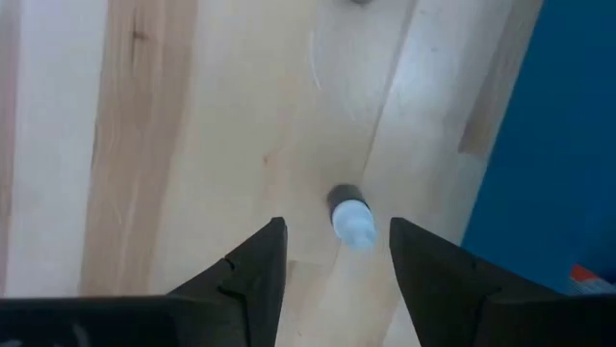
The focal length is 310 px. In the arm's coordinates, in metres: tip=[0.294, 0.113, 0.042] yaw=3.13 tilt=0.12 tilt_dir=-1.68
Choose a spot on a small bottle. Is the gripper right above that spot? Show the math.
Small bottle: pixel (350, 217)
Going straight down, the gripper lands at: (327, 187)
Gap right in the image ≈ 0.007 m
Gap up in the image ≈ -0.004 m
Image right, in the arm's axes = (cos(yaw), sin(yaw)) = (cos(3.13), sin(3.13)) = (-1.000, 0.012)
Image up, in the arm's axes = (-sin(yaw), cos(yaw)) = (-0.012, -1.000)
Move = gap right × image right + gap up × image up = 0.007 × (-1.000, 0.012) + (-0.004) × (-0.012, -1.000) = (-0.007, 0.004) m
Target = tip + move = (0.294, 0.113) + (-0.007, 0.004) = (0.287, 0.117) m
Length of the move = √((-0.007)² + 0.004²) = 0.008 m
Lined up (within 0.02 m)? 0.008 < 0.02, so yes
